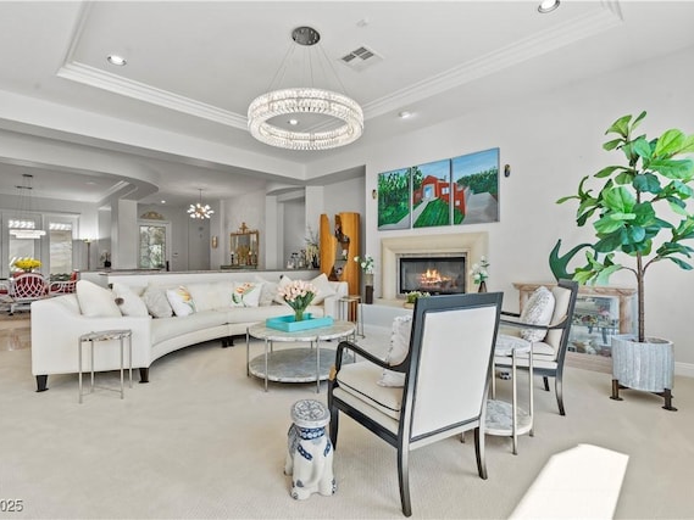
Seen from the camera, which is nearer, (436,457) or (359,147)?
(436,457)

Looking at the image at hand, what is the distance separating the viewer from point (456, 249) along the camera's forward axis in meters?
5.13

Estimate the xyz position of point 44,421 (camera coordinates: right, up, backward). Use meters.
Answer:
(-2.08, -1.11, -2.54)

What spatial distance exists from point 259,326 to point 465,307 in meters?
2.48

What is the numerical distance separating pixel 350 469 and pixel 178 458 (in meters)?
0.97

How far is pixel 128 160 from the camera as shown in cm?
684

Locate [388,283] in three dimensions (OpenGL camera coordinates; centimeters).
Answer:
(66, -37, -596)

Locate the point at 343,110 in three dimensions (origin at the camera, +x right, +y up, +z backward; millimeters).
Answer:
(-34, 1364, -3384)

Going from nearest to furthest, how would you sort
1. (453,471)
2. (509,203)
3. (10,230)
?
(453,471) < (509,203) < (10,230)

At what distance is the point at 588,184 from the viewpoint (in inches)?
159

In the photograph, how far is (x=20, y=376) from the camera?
353 cm

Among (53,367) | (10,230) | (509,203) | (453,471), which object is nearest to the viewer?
(453,471)

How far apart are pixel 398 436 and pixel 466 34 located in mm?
3412

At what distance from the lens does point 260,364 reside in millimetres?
3542

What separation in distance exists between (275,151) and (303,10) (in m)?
3.55

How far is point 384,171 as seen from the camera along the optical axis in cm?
598

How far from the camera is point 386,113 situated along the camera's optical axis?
15.9 feet

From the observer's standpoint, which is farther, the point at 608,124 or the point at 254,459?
the point at 608,124

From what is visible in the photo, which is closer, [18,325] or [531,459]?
[531,459]

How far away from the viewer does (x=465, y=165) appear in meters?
5.02

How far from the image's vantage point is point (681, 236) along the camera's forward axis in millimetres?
2755

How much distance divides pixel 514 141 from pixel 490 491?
4002 millimetres

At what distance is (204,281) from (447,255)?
3634mm
